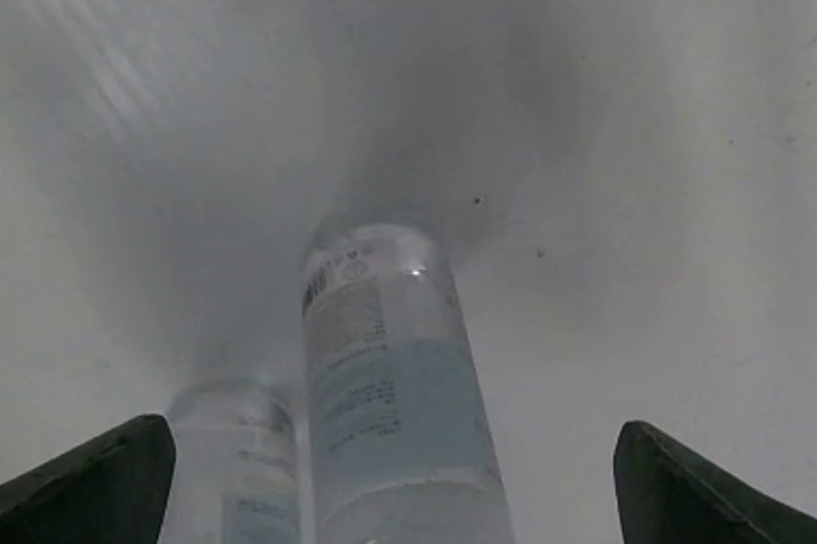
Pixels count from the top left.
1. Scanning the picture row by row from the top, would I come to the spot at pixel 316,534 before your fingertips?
no
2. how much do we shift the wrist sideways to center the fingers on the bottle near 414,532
right 0.5cm
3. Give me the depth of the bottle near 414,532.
15.6cm
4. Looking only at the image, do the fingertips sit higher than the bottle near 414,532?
yes
